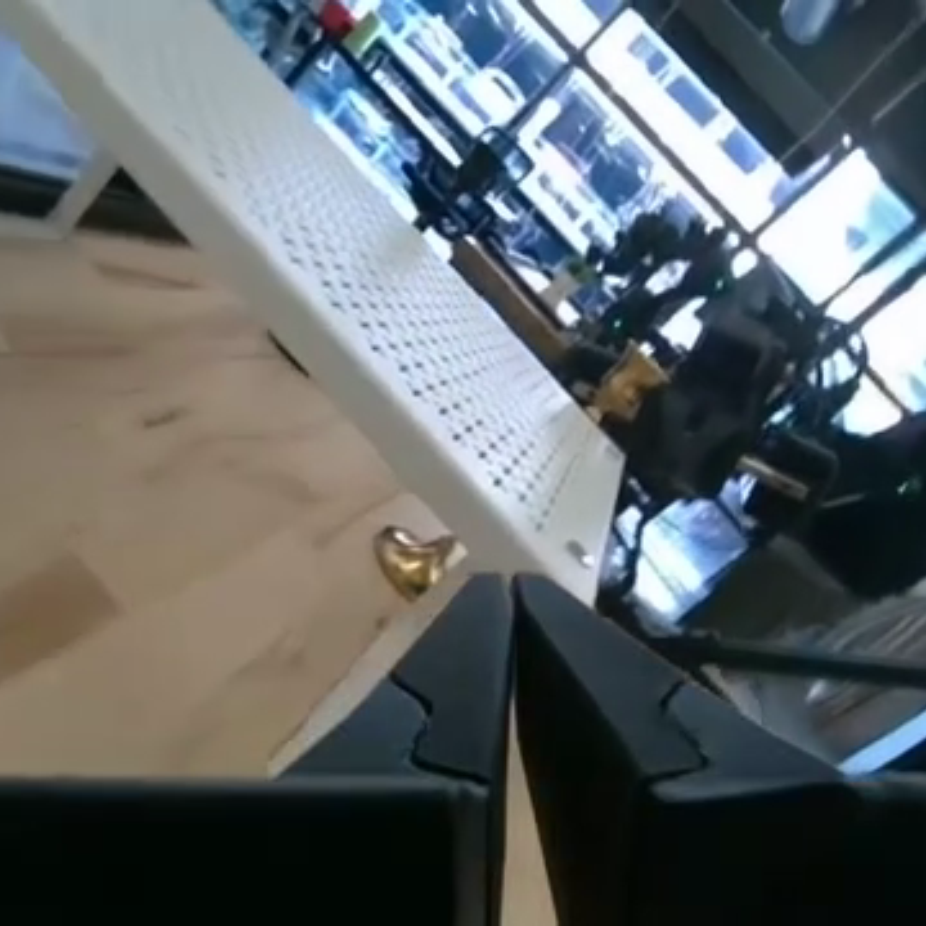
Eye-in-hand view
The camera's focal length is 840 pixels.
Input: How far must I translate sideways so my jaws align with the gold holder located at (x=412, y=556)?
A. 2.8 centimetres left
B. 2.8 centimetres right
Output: A. 2.8 centimetres left
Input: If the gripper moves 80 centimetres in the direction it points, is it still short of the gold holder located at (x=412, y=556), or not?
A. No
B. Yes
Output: A. No
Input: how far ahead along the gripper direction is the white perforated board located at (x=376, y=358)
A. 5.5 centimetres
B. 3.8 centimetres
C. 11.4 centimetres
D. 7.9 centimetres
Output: C. 11.4 centimetres
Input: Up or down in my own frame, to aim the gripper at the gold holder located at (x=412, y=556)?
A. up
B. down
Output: B. down
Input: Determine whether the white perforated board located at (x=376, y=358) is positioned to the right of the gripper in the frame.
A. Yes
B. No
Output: B. No
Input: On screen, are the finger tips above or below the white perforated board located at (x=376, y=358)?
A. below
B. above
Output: A. below
